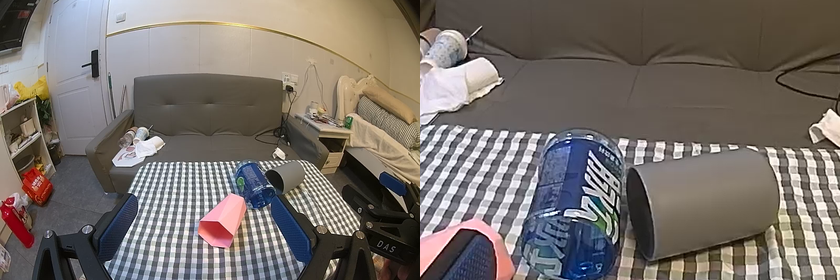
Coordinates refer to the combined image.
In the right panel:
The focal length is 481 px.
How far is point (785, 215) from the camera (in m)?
0.403
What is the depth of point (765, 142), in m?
0.895
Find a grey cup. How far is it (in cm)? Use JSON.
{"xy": [702, 203], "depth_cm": 33.1}
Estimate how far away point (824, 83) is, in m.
1.145
